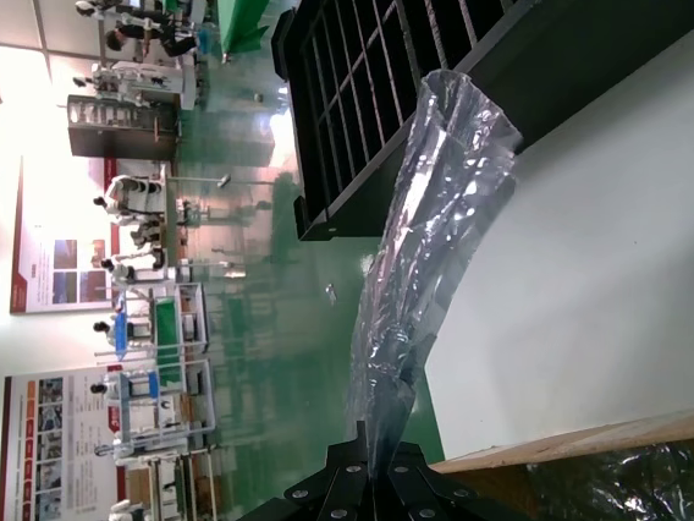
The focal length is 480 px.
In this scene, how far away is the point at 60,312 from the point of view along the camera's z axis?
6547 mm

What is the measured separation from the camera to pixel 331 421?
2.960m

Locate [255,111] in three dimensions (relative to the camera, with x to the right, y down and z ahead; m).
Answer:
(-0.838, -1.371, 4.436)

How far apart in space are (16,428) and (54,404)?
475mm

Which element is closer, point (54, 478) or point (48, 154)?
point (54, 478)

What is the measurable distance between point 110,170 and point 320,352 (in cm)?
568.2

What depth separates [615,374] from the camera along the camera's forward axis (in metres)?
0.408

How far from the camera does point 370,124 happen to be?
54.8 centimetres

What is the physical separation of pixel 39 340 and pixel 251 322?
11.944 feet

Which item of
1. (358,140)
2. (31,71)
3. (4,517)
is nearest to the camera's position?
(358,140)

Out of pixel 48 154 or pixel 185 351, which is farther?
pixel 48 154

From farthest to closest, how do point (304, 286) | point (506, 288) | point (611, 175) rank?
point (304, 286), point (506, 288), point (611, 175)

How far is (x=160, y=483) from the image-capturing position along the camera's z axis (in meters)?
5.794

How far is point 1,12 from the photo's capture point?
5.783 meters

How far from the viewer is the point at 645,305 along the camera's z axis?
0.383 m

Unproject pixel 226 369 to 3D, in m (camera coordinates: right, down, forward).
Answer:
(-1.422, 1.293, 5.690)

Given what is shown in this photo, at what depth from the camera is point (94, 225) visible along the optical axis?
697.2 cm

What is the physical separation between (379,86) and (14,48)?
7630 mm

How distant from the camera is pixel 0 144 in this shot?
6819mm

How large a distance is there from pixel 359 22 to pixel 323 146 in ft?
0.539

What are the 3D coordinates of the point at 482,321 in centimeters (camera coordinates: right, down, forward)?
(15.8, 7.1, 55.9)

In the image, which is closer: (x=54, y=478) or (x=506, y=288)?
(x=506, y=288)

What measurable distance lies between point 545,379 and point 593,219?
16.6cm
